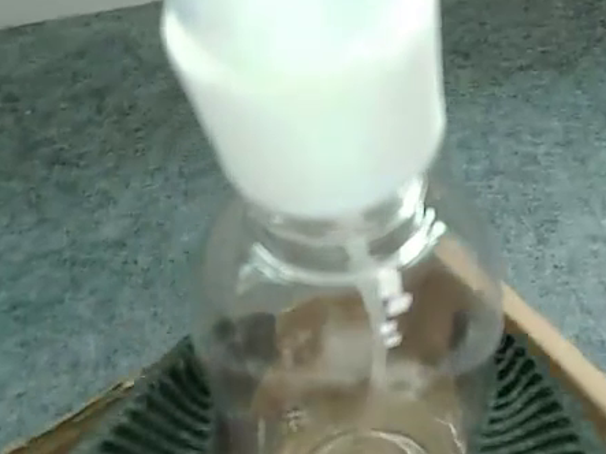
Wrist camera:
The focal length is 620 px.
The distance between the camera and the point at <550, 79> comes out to 23.0 centimeters.
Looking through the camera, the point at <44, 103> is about 24.7 centimeters away.
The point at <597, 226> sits 18.6 centimeters from the camera.
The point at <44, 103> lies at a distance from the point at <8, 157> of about 2.9 centimeters.
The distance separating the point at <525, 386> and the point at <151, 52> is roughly 21.6 centimeters.
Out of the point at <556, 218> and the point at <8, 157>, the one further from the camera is the point at <8, 157>.
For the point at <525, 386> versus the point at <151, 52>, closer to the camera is the point at <525, 386>.
